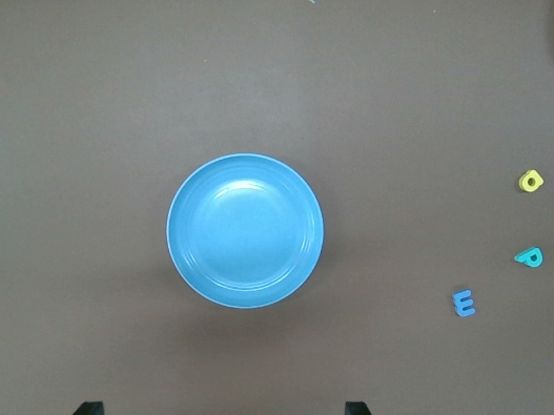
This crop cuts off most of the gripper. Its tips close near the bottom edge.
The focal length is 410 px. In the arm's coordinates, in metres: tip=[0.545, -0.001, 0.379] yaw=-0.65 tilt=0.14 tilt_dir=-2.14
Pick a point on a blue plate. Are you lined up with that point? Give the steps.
Blue plate: at (244, 226)
Going straight down, the gripper lands at: (239, 239)
Offset right in the image ≈ 0.006 m
Offset up in the image ≈ 0.017 m
Image right, in the arm's axes = (cos(yaw), sin(yaw)) = (cos(-0.65), sin(-0.65)) = (0.796, -0.605)
Image up, in the arm's axes = (-sin(yaw), cos(yaw)) = (0.605, 0.796)
Move = offset right · image right + offset up · image up = 0.006 · (0.796, -0.605) + 0.017 · (0.605, 0.796) = (0.015, 0.010) m
New position = tip + move = (0.545, -0.001) + (0.015, 0.010) = (0.560, 0.009) m
Length of the move = √(0.015² + 0.010²) = 0.018 m
Lined up (within 0.02 m)? 0.018 < 0.02, so yes
